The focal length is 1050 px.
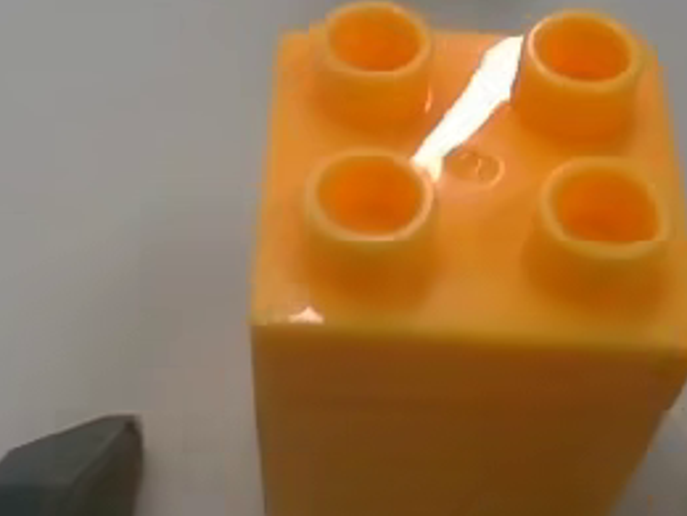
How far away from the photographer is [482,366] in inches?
2.92

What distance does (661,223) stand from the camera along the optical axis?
0.072 m

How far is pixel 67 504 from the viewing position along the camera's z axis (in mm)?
73

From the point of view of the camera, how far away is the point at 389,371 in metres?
0.075

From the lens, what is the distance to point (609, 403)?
76 mm

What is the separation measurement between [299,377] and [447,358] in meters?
0.011

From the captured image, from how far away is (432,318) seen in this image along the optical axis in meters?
0.072

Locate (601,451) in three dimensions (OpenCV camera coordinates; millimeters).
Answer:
(20, 15, 80)

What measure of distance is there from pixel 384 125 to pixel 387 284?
0.053ft

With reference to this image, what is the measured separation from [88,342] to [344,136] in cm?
3.8

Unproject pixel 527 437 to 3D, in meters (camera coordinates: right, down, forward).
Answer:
(0.014, 0.014, 0.079)

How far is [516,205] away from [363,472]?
0.024m

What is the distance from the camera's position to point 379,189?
76mm

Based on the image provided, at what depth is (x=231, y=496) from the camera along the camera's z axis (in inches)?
3.76

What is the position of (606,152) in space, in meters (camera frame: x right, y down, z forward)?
(0.020, -0.008, 0.082)

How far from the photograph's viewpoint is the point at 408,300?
0.239 ft

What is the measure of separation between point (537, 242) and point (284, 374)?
0.066 feet
